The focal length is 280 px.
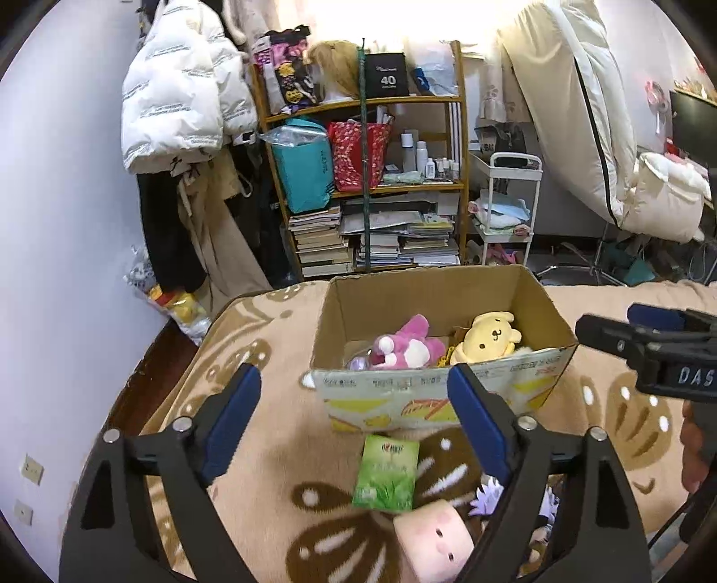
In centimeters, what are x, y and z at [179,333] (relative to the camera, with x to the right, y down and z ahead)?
(-82.8, 19.5, 110.7)

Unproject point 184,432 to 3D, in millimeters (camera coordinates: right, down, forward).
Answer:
(-49, 40, 61)

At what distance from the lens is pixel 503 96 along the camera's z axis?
0.777 metres

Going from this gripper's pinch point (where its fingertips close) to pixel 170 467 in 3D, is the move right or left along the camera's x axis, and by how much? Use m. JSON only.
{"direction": "left", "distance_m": 0.047}

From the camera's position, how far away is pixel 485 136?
0.770m

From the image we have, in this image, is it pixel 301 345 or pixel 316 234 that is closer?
pixel 301 345

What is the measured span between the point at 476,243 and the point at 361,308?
90.9 centimetres

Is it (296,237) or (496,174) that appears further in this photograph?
(296,237)

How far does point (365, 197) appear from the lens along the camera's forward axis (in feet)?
2.823

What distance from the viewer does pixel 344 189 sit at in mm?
936

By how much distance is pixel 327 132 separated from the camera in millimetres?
824

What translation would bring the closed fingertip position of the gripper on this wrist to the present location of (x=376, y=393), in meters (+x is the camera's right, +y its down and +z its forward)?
(0.019, 0.051, 0.094)

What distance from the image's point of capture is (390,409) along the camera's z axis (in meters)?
0.240

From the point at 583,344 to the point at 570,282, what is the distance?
1.257 meters

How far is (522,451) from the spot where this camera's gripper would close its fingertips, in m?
0.088

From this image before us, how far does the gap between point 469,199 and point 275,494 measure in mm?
1095

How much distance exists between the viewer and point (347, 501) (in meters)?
0.214

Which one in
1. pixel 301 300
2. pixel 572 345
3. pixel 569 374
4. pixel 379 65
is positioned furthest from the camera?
pixel 379 65

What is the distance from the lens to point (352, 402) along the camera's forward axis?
0.774 ft

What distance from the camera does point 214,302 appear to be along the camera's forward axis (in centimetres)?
101.7

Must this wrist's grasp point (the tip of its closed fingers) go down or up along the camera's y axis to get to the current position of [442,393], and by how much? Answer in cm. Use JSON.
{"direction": "down", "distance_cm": 5.3}

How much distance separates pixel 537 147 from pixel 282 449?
4.547 feet

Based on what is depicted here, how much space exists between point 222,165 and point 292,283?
617 mm

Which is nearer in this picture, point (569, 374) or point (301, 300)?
point (569, 374)

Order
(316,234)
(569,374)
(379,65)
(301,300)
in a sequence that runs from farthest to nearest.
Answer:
(316,234) > (379,65) > (301,300) > (569,374)

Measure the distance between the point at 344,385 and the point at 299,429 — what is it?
118 mm

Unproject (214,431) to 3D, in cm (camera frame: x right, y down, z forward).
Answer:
(-4.1, 4.0, 6.5)
